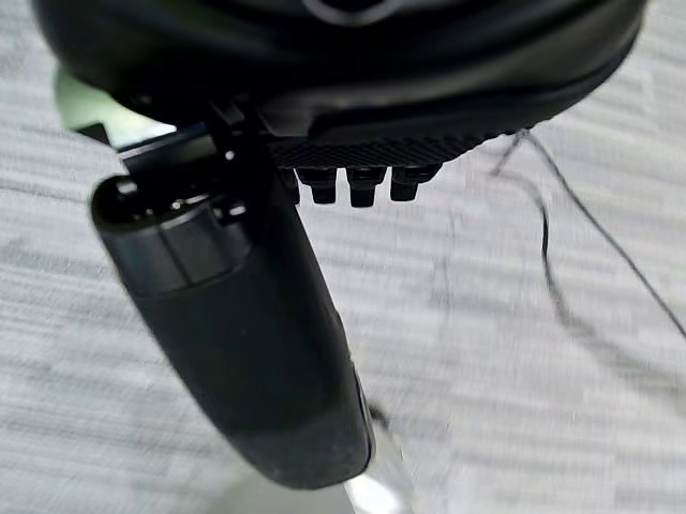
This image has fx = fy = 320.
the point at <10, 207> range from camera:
24.3 inches
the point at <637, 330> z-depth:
26.8 inches
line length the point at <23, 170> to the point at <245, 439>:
34.1 inches
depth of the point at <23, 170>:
25.1 inches
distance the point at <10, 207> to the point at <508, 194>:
40.6 inches
